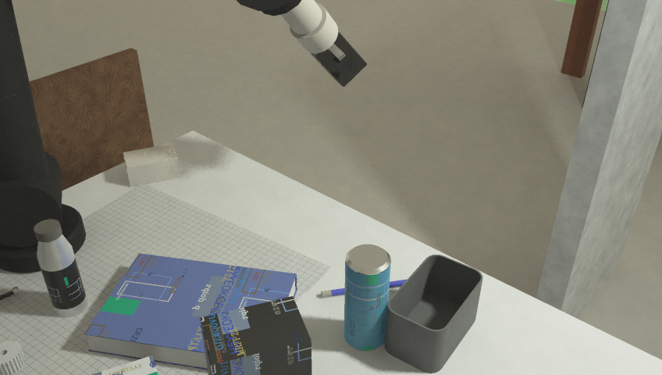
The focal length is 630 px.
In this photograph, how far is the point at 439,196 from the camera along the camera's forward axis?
2647mm

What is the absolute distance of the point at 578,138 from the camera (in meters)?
1.531

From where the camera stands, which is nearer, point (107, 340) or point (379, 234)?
point (107, 340)

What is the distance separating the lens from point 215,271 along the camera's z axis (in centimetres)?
86.6

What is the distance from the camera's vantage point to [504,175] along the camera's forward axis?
278.3 centimetres

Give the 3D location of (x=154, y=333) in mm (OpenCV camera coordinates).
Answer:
(-214, 177, 772)

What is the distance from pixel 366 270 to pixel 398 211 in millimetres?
1857

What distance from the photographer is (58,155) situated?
1.249 metres

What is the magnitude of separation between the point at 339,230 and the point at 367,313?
0.259 m

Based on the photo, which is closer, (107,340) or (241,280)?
(107,340)

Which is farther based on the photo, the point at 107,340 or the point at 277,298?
the point at 277,298

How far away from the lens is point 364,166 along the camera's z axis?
9.321ft

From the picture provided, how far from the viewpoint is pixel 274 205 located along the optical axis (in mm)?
1052

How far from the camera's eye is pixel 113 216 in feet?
3.358

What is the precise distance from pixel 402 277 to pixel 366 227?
12.6 cm

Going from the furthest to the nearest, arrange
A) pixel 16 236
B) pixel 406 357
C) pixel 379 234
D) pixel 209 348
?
pixel 379 234, pixel 16 236, pixel 406 357, pixel 209 348

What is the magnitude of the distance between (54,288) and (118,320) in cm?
9.6

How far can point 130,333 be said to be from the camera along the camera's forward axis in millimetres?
772

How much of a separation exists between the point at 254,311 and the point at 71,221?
1.504 feet

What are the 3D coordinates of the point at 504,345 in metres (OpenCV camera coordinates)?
(0.219, 0.199, 0.798)

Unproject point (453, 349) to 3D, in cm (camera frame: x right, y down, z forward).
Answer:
(15.3, 20.1, 78.7)

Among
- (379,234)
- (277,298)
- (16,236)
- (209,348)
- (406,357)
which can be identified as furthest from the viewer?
(379,234)

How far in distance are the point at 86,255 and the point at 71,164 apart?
0.400 metres
